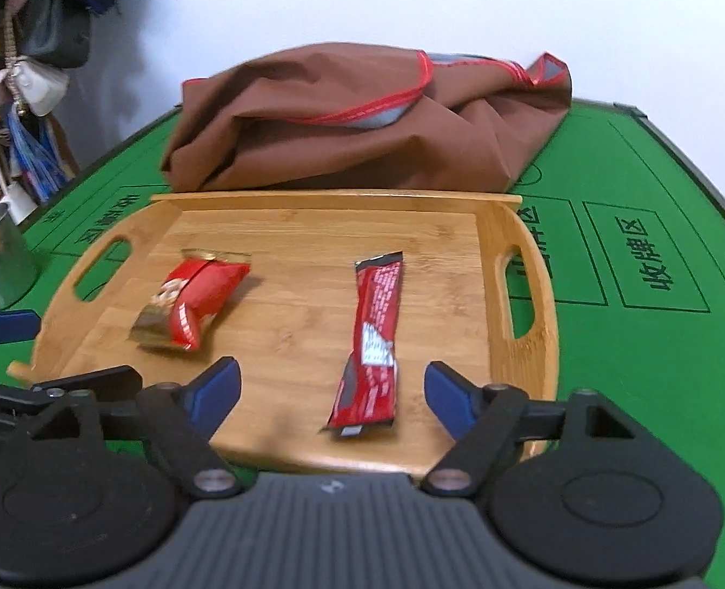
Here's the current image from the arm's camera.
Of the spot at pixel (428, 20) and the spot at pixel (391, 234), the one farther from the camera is the spot at pixel (428, 20).
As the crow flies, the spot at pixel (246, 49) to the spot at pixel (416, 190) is 0.628 meters.
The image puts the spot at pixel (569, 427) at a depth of 0.076 meters.
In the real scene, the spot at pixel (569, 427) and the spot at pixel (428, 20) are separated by 0.767 meters, point to point.
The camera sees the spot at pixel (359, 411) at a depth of 0.193 meters.
